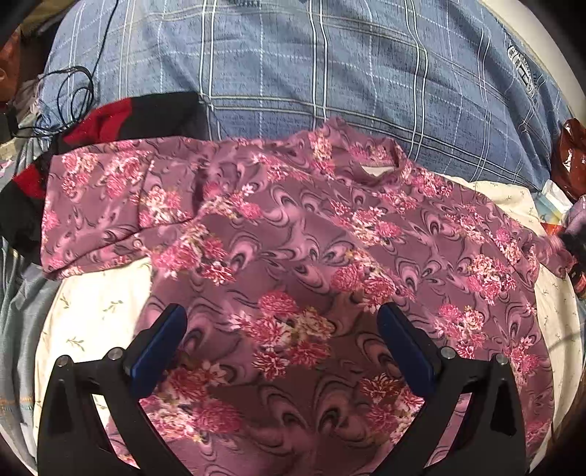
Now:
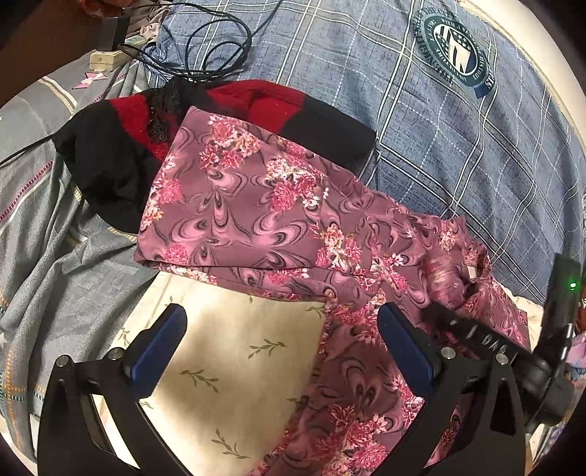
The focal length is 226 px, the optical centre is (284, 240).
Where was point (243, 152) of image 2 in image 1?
[87, 169]
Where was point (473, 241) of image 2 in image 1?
[369, 138]
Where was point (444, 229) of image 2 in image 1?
[313, 138]
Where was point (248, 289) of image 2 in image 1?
[97, 266]
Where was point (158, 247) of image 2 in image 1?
[49, 261]
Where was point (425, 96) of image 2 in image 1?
[237, 32]
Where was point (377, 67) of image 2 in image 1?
[187, 37]
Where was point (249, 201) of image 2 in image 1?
[94, 202]
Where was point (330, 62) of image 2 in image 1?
[150, 58]
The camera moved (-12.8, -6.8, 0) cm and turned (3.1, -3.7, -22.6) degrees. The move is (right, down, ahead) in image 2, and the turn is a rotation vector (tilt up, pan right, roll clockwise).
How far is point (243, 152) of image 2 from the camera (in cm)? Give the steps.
Match in image 1: (87, 169)
Lens distortion: too large to triangulate
Depth ~ 19.3 cm
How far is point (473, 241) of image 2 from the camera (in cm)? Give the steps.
Match in image 1: (369, 138)
Lens distortion: too large to triangulate
Depth ~ 26.3 cm
